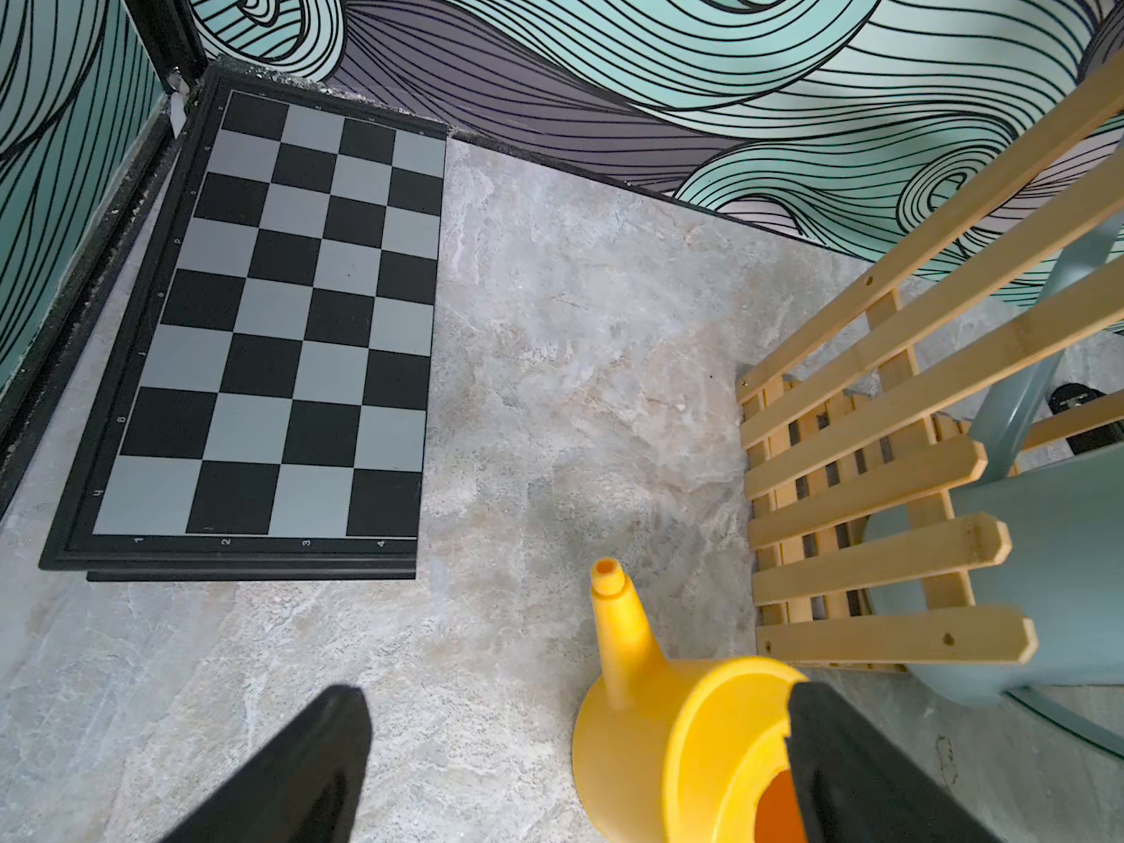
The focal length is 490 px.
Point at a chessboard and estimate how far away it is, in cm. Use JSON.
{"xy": [246, 468], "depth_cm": 25.1}
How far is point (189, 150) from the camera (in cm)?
30.3
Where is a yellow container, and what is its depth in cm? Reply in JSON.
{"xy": [679, 744], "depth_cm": 20.0}
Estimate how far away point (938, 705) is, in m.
0.364
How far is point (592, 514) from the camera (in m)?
0.336
